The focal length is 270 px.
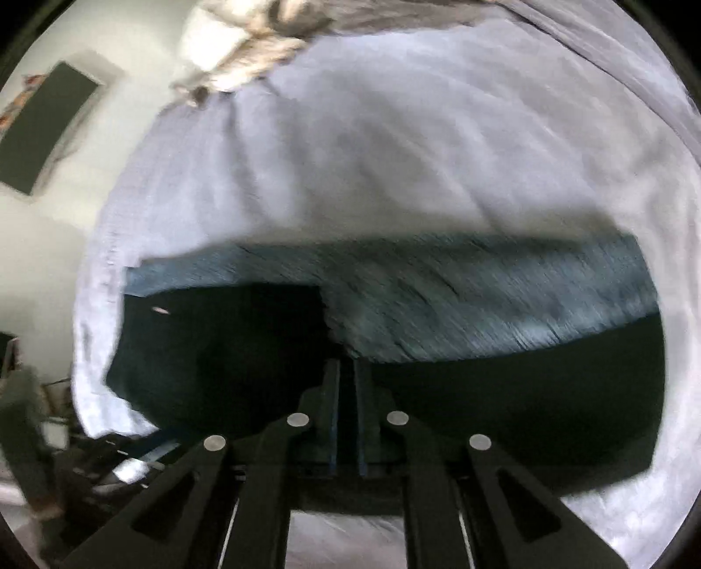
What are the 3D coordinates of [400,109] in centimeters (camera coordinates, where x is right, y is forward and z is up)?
(6.0, 22.8, 19.9)

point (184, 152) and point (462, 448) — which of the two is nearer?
point (462, 448)

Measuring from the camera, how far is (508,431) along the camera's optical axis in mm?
109

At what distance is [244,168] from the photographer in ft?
0.956

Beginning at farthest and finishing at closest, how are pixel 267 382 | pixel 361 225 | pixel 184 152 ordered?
pixel 184 152, pixel 361 225, pixel 267 382

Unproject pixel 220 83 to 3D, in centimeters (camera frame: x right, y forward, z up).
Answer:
(-26.0, 38.7, 45.3)

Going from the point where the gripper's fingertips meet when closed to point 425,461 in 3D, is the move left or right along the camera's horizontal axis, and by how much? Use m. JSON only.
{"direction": "right", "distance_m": 0.020}

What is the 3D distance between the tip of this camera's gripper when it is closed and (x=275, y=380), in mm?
54

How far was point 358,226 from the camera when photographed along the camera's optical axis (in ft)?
0.699

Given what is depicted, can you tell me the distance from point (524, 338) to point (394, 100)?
0.872ft

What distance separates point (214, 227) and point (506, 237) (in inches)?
11.70

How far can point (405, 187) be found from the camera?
20.9 cm

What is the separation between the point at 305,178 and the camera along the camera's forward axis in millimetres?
250

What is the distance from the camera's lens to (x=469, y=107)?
0.200 meters

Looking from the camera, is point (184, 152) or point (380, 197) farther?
point (184, 152)

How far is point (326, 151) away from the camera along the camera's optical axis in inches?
9.84

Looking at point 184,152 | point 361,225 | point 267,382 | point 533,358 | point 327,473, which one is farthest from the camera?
point 184,152

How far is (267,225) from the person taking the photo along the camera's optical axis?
0.251 meters

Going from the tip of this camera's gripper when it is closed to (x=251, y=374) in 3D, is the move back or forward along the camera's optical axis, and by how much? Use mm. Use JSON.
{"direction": "forward", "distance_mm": 34}

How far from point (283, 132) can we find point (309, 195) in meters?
0.124

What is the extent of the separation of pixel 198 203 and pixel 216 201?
0.138 ft

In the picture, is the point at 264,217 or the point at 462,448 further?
the point at 264,217

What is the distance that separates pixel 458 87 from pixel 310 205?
0.218 meters

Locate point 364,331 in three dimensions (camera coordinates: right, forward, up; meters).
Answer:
(0.013, 0.160, -0.020)

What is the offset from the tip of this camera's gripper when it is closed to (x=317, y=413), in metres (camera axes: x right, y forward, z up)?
(-0.009, -0.049, 0.000)

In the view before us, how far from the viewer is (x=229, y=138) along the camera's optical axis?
0.327 metres

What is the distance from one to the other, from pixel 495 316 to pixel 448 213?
0.090m
